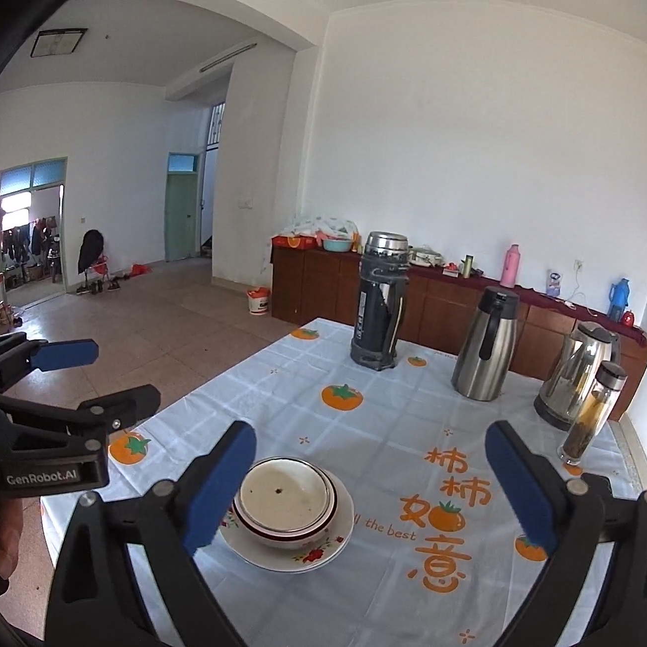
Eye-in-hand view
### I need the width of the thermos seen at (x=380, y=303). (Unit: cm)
11.3 centimeters.

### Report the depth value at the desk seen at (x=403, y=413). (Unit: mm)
622 millimeters.

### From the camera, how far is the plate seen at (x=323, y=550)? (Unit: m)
0.291 meters.

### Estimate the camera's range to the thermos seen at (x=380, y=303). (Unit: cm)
71.7 centimeters.

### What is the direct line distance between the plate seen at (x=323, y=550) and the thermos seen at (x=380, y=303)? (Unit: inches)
21.5 inches.

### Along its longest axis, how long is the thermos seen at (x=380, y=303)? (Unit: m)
0.339 meters.

